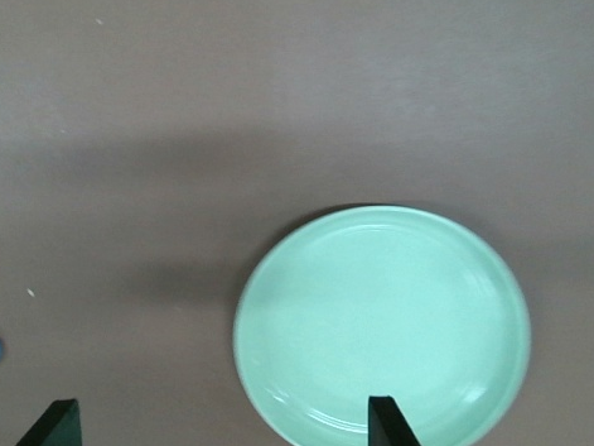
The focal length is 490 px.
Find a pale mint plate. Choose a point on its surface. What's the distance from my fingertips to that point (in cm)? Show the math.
Where the fingertips would meet: at (224, 406), depth ≈ 16.4 cm
Pale mint plate: at (384, 298), depth ≈ 35.2 cm
Ahead = object depth - fingertip depth = 35.2 - 16.4 = 18.8 cm
Right of the fingertips ≈ 10.3 cm
Down from the fingertips ≈ -0.9 cm
Distance = sqrt(ahead^2 + right^2 + down^2) = sqrt(18.8^2 + 10.3^2 + (-0.9)^2) = 21.5 cm
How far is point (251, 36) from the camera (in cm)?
32.7
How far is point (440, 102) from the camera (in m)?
0.323
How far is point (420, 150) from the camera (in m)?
0.331
